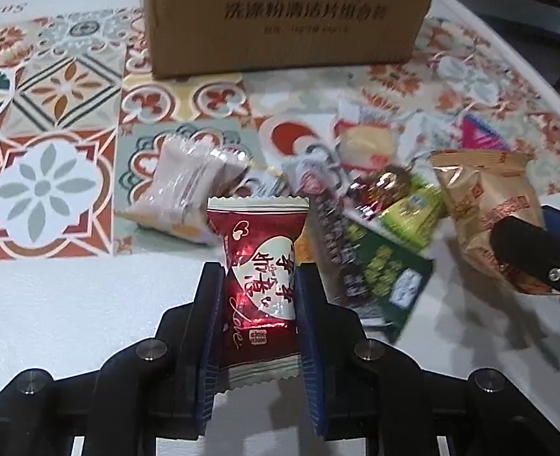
Question: need distance the spot at (63,197) to the spot at (370,108)
I need it in centimeters. Format: JSON
Answer: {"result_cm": 21.7}

Question: What distance separates the spot at (314,178) from the camera, in centimeters? Format: JSON
Answer: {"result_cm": 20.3}

Question: Distance of the spot at (63,197) from the lens, in centimeters? Format: JSON
Answer: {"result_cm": 20.5}

Question: I want to know how far the spot at (283,68) is from the camera. I need it in centimeters. Format: JSON
Answer: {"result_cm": 30.6}

Question: Find the depth of the spot at (319,440). I need it in centimeters. Format: JSON
Answer: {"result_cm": 15.7}

